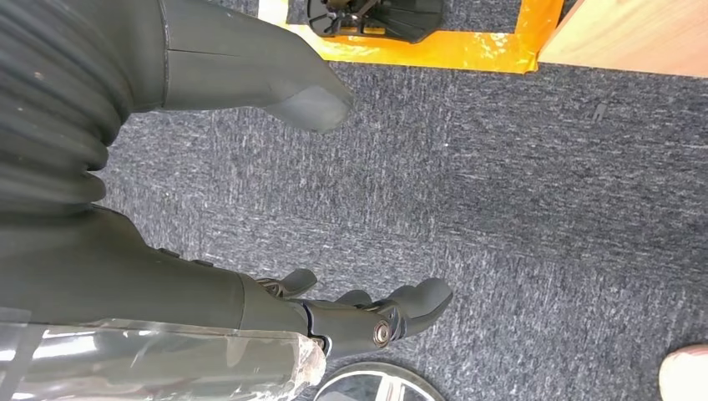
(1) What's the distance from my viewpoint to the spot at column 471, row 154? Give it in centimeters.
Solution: That's 60.8 centimetres.
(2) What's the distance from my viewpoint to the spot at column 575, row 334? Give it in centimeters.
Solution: That's 60.4 centimetres.
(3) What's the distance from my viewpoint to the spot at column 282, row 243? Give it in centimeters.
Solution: That's 73.3 centimetres.
